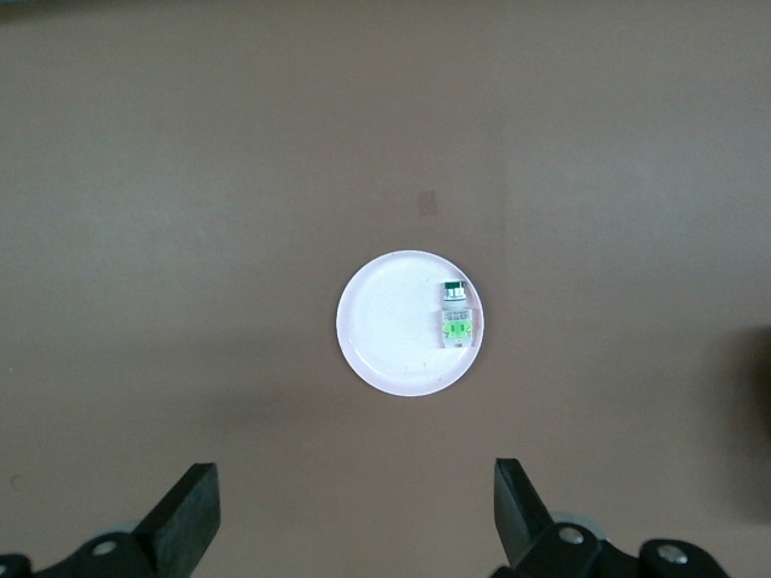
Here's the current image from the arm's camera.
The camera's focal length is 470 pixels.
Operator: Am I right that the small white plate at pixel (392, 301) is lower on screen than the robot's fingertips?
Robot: No.
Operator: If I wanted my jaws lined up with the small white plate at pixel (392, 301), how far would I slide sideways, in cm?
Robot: My estimate is 1.3 cm right.
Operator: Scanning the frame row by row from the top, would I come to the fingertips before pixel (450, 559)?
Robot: Yes.
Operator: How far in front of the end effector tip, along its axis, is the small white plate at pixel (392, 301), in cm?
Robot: The small white plate at pixel (392, 301) is 43.8 cm ahead.
